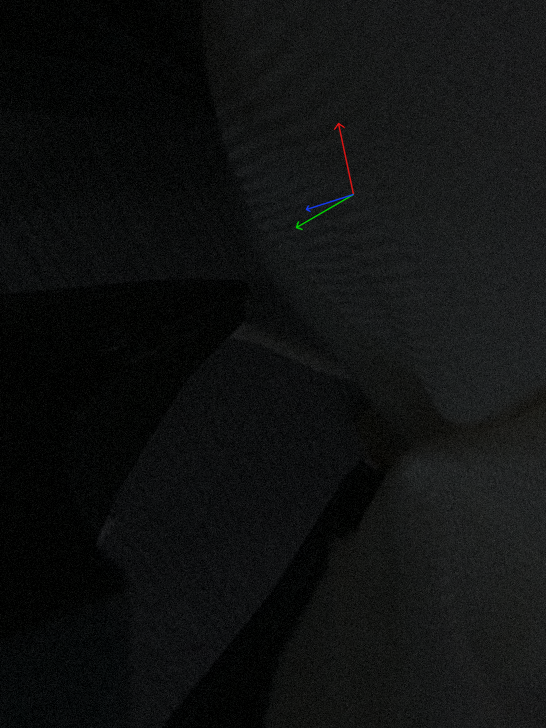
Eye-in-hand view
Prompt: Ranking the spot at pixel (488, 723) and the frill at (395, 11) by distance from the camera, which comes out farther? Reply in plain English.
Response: Ranking the spot at pixel (488, 723) and the frill at (395, 11) by depth, the farther comes out as the spot at pixel (488, 723).

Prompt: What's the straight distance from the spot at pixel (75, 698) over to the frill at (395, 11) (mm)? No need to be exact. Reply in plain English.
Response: The real-world distance between the spot at pixel (75, 698) and the frill at (395, 11) is approximately 45 mm.

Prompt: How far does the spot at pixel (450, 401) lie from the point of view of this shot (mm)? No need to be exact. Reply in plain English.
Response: The depth at the spot at pixel (450, 401) is 72 mm.

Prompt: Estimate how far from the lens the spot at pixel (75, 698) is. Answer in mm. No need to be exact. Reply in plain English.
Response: The camera's distance to the spot at pixel (75, 698) comes out to 37 mm.

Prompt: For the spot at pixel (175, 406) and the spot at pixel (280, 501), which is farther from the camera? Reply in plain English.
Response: Out of the spot at pixel (175, 406) and the spot at pixel (280, 501), the one further from the camera is the spot at pixel (280, 501).

